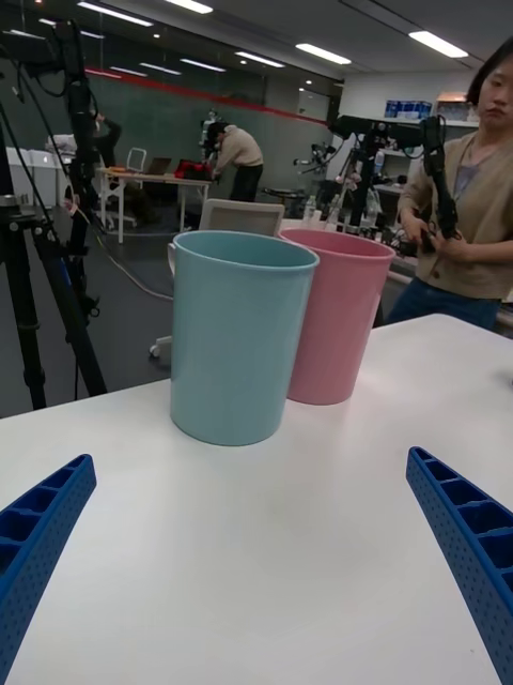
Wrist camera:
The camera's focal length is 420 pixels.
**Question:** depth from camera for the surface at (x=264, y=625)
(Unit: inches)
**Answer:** 11.5 in.

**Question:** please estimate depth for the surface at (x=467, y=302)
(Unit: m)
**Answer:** 1.317 m.

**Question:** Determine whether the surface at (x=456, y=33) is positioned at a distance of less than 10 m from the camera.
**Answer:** Yes.

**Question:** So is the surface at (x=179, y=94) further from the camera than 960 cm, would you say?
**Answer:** No.

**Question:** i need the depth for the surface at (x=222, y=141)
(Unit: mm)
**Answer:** 3950 mm.

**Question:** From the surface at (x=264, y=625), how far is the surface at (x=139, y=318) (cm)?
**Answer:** 260.6 cm.

